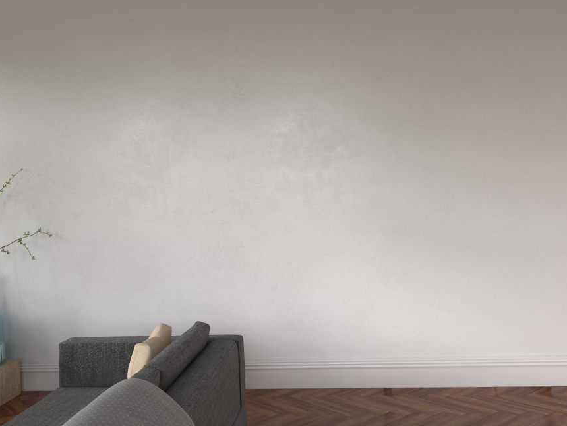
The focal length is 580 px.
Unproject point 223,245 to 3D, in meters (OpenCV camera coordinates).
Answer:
(-0.50, 0.27, 4.93)

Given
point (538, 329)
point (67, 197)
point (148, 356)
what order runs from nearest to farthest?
point (148, 356)
point (538, 329)
point (67, 197)

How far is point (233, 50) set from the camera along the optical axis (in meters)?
4.91

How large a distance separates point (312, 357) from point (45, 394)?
228 cm

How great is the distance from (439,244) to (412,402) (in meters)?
1.26

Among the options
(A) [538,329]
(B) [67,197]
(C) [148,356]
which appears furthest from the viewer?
(B) [67,197]

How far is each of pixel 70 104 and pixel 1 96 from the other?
2.07 ft

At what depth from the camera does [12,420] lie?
3.23 meters

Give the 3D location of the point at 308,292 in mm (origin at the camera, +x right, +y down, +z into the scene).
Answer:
(211, 664, 4876)

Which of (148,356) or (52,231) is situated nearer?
(148,356)

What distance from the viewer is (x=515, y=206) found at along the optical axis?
15.6 feet

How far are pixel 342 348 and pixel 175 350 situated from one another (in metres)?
2.15

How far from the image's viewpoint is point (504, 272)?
475 cm

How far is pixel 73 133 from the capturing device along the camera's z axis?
5.03 meters

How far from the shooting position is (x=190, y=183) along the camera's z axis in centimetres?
495

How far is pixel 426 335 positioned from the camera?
189 inches

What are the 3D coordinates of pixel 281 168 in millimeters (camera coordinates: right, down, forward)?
(-20, -369, 4888)

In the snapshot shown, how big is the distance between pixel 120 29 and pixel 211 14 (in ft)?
2.61

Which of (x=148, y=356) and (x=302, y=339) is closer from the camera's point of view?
(x=148, y=356)

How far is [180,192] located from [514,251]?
2.78 metres

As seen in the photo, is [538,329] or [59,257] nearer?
[538,329]

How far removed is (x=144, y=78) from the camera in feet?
16.3

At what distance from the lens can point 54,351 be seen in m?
5.05
